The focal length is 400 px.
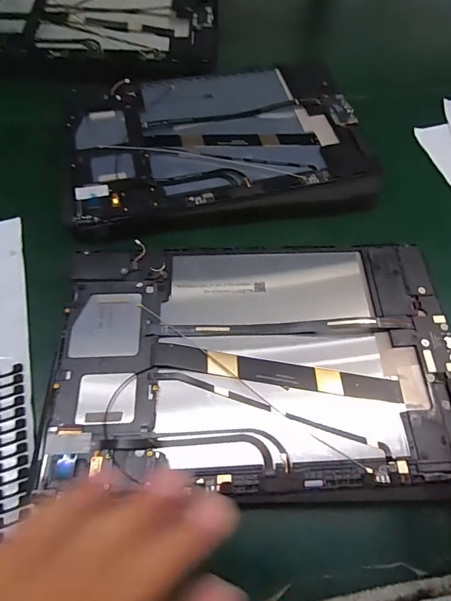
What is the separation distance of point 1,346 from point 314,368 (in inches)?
7.96

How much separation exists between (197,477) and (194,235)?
163 mm

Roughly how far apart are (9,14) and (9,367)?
1.249ft

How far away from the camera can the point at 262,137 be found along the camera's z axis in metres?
0.325

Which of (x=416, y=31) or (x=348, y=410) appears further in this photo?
(x=416, y=31)

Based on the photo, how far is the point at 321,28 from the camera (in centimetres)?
89.9

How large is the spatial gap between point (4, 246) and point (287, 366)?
22.5 centimetres

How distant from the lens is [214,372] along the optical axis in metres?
0.238

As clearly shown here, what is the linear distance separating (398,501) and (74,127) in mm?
347

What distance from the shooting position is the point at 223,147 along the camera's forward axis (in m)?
0.318

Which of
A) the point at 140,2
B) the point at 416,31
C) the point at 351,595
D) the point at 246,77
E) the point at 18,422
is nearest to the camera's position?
the point at 351,595

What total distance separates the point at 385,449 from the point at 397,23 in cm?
94.8

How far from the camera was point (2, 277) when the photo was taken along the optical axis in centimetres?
29.0

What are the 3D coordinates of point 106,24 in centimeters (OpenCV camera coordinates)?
(-12.5, -29.1, 40.6)

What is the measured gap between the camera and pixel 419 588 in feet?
0.711

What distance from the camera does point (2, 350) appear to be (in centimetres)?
26.7

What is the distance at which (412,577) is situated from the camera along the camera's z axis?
0.717ft

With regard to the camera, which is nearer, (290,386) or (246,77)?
(290,386)

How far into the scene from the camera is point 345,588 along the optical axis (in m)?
0.216

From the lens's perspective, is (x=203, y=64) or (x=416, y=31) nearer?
(x=203, y=64)

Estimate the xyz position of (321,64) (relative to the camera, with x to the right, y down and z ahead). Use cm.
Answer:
(23.9, -58.9, 95.4)

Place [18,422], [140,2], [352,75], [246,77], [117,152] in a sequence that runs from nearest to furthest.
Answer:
[18,422], [117,152], [246,77], [140,2], [352,75]

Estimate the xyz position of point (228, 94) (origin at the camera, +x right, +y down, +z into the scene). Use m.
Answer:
(0.002, -0.185, 0.347)
